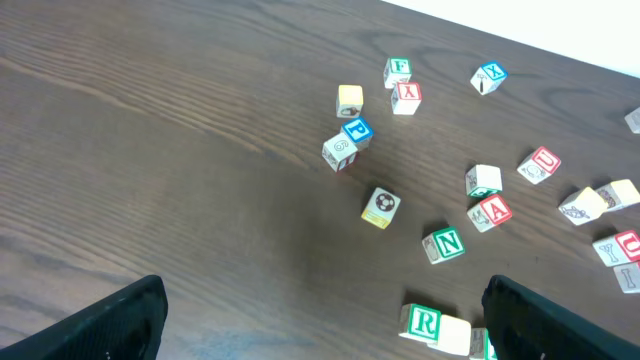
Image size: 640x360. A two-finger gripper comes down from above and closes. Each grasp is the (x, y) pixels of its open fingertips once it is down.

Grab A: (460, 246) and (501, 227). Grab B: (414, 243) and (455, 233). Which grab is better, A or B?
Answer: B

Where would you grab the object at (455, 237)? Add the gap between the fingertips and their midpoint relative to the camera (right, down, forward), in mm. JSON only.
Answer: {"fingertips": [[434, 227], [444, 269]], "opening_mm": 47, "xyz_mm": [131, 76, 363]}

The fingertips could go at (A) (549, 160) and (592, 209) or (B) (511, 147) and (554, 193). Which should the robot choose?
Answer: B

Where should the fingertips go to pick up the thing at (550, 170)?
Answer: [[504, 163], [562, 173]]

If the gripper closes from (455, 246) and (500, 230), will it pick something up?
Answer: No

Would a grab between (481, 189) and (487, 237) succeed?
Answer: No

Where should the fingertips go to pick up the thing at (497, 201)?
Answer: [[461, 222], [511, 222]]

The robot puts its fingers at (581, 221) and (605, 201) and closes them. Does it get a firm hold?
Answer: No

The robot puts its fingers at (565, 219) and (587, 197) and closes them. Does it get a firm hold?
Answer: Yes

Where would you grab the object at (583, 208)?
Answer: [[556, 184], [601, 229]]

